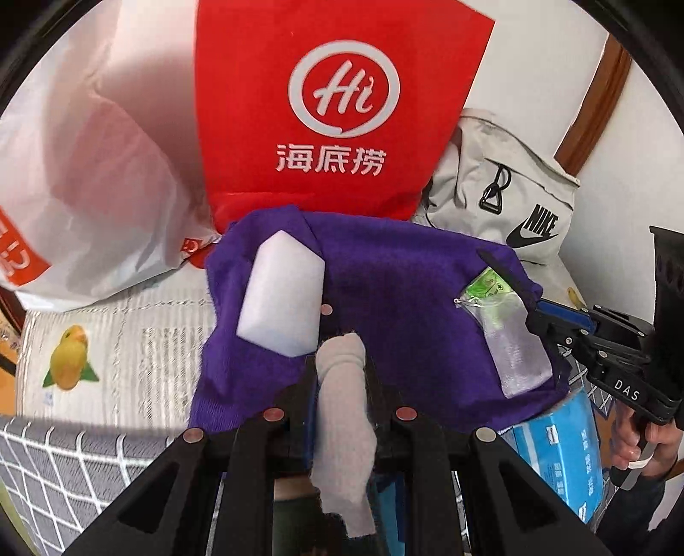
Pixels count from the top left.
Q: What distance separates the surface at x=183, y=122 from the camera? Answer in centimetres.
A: Roughly 18.1 centimetres from the viewpoint.
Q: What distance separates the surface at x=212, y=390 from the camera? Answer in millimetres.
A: 136 millimetres or so.
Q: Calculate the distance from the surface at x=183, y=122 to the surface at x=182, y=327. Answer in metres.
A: Roughly 0.198 metres in a straight line.
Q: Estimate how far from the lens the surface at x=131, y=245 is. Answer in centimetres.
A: Estimated at 15.8 centimetres.
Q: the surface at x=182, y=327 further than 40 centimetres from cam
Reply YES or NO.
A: NO
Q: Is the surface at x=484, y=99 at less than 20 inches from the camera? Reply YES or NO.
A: YES
